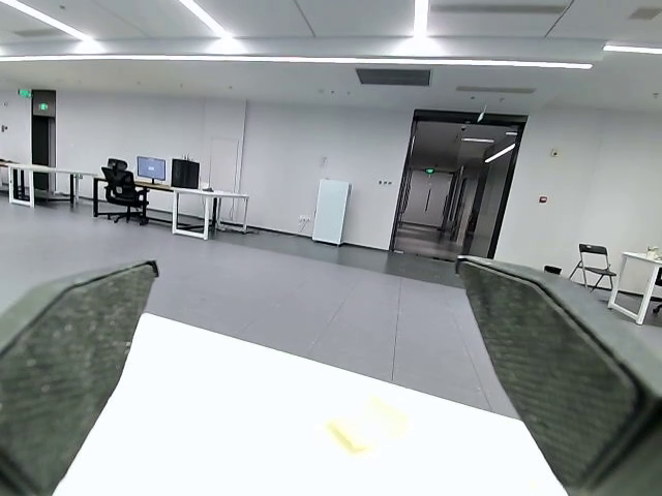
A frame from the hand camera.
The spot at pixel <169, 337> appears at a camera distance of 51.9 cm.
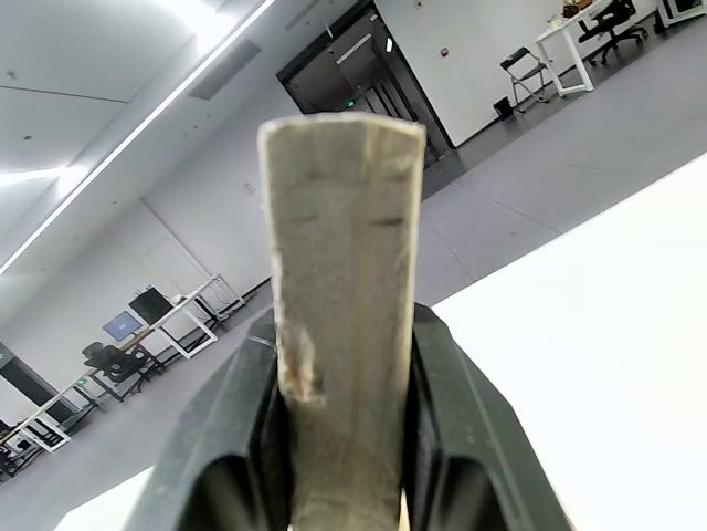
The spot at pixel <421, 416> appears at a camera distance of 5.3 cm.
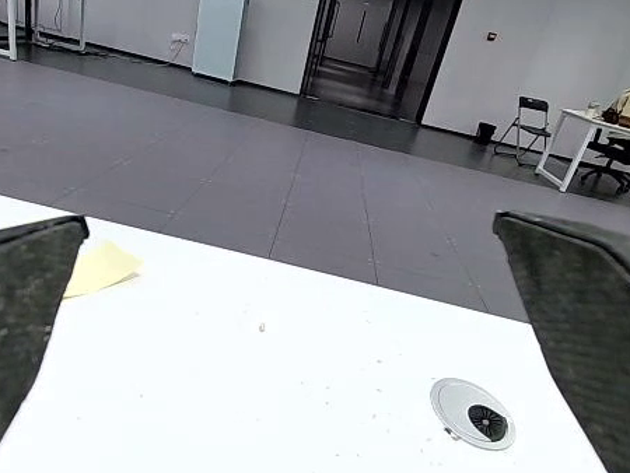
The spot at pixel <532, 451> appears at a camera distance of 30.7 cm.
